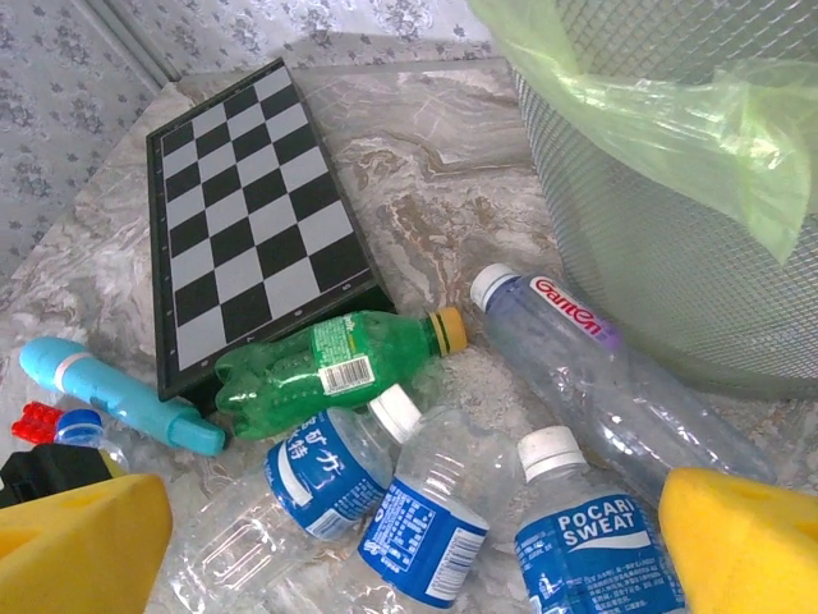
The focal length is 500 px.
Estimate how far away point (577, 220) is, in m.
0.227
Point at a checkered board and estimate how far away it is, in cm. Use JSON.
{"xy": [260, 250], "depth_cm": 40.1}
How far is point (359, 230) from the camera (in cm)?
39.1
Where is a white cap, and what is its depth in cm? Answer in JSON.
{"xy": [550, 448], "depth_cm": 24.8}
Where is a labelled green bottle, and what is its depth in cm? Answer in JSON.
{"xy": [341, 361], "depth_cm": 30.2}
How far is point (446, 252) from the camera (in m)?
0.390
